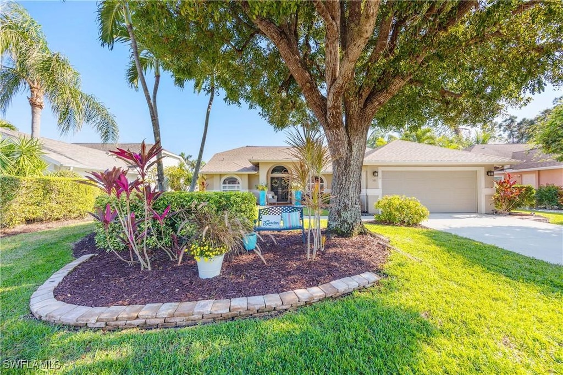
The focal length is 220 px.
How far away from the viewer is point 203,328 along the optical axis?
2428mm

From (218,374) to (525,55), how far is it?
9.37 meters

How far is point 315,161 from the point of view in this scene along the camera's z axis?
4.15m

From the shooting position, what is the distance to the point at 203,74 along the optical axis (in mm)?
6711

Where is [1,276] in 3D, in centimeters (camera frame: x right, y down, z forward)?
(-474, 151, 374)

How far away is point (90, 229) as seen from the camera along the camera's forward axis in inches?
277

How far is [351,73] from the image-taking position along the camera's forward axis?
4.49 meters

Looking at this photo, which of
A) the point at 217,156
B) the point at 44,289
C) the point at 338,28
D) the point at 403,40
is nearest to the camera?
the point at 44,289

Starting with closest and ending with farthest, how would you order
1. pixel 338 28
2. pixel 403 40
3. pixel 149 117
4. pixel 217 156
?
pixel 338 28, pixel 403 40, pixel 149 117, pixel 217 156

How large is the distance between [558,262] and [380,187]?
7099mm

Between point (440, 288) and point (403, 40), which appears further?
point (403, 40)

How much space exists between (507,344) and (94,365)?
12.9 ft

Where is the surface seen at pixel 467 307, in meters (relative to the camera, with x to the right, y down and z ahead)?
(2.37, 1.53, 2.81)

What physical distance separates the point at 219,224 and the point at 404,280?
3108 mm

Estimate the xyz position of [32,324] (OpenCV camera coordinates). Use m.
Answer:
(-2.84, 1.56, 2.52)

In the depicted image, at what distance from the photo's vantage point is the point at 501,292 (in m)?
3.18

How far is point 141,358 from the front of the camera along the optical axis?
203cm

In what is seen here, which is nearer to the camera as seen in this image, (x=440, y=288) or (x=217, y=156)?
(x=440, y=288)

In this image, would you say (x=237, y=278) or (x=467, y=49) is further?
(x=467, y=49)

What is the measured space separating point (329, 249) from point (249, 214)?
6.78 ft

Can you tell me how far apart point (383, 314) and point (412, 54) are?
5.45m

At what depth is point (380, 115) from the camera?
7.58m

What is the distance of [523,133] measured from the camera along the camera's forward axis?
108ft
